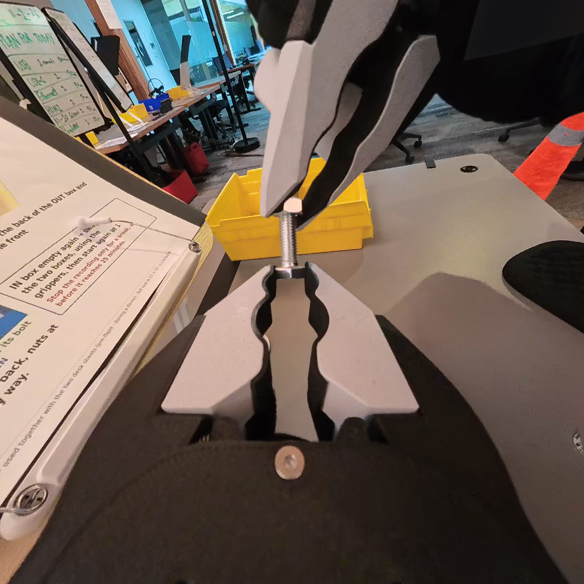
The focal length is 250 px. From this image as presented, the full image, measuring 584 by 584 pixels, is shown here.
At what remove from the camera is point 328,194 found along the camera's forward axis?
4.91 inches

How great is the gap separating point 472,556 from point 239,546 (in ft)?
0.120

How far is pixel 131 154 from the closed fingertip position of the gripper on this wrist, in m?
2.306

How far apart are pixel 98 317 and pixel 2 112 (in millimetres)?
217

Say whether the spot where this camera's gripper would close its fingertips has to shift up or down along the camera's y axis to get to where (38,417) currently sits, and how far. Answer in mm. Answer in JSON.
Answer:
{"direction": "down", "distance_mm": 86}

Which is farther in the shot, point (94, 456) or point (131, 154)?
point (131, 154)

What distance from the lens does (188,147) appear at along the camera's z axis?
118.23 inches

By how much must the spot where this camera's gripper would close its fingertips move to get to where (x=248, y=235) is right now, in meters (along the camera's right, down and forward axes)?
(-0.081, -0.089, 0.299)

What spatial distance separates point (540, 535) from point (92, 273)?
0.403 m

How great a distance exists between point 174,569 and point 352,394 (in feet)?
0.154

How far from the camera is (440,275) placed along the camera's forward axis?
0.379m

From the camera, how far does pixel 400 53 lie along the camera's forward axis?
10.3cm

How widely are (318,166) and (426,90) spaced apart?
1.501 ft

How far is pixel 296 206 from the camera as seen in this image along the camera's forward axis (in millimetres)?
123

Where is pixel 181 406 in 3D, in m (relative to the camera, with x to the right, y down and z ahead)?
(-0.029, 0.029, 0.063)

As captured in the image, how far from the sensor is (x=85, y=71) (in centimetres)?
94.1

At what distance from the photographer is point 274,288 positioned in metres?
0.125

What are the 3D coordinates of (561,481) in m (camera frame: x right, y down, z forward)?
(0.226, 0.159, 0.206)

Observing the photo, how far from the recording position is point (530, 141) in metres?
2.028

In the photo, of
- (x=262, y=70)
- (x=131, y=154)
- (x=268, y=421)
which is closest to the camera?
(x=262, y=70)

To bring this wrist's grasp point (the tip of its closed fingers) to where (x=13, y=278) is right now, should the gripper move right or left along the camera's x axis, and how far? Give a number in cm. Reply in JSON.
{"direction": "left", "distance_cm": 18.9}

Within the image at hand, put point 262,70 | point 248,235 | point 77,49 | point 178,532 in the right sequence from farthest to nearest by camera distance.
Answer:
point 77,49 → point 248,235 → point 262,70 → point 178,532

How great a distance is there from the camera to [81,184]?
22.8 centimetres

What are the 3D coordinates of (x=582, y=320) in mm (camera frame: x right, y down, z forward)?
(329, 32, 278)

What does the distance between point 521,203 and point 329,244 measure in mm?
361

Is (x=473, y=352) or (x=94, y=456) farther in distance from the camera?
(x=473, y=352)

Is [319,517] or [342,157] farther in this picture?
[342,157]
